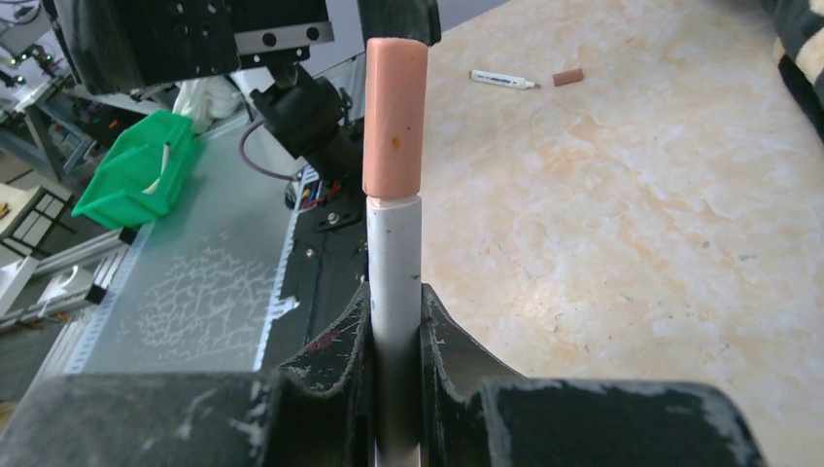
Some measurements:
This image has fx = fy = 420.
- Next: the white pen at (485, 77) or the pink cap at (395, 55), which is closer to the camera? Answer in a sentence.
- Of the pink cap at (395, 55) and the white pen at (485, 77), the one nearer the lens is the pink cap.
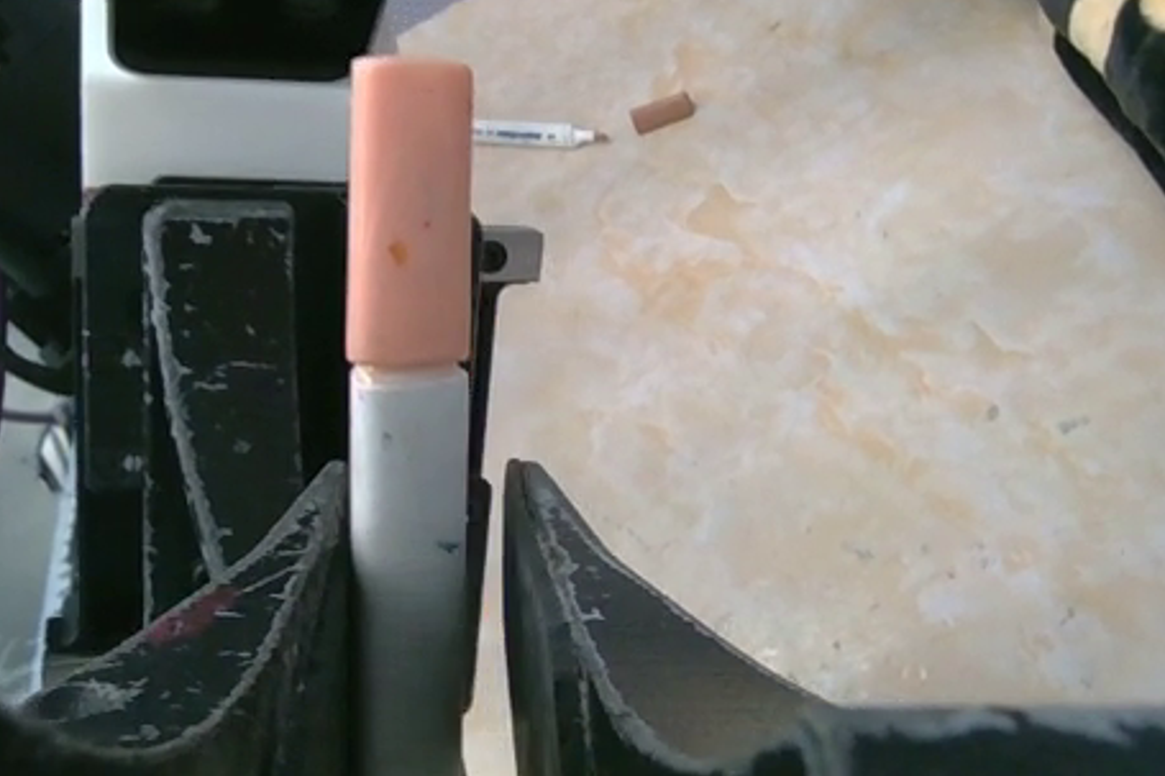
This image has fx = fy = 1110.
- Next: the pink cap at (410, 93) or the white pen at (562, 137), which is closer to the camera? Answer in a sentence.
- Of the white pen at (562, 137) and the pink cap at (410, 93), the one nearer the lens is the pink cap.
